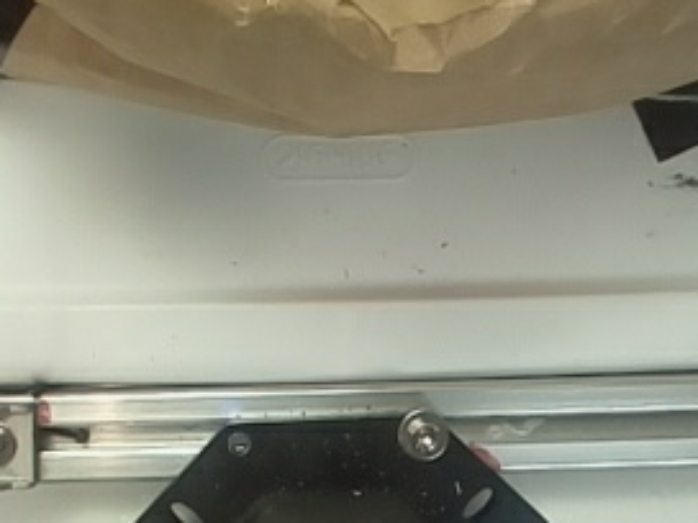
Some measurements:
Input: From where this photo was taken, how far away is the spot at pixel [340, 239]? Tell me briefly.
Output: It's 28.9 centimeters away.
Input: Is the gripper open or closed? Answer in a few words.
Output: Can't tell, no jaws visible
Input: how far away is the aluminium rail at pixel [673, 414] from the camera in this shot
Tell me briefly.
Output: I'd estimate 30.1 centimeters.
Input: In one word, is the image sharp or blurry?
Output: Blurry
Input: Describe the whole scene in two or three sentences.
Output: Crumpled brown paper lies at the top of the view, over a pale surface with an embossed label and a few dark specks. Below it, a silver metal rail runs across the photo. A black plate with a shiny bolt sits in front of the rail at the bottom.
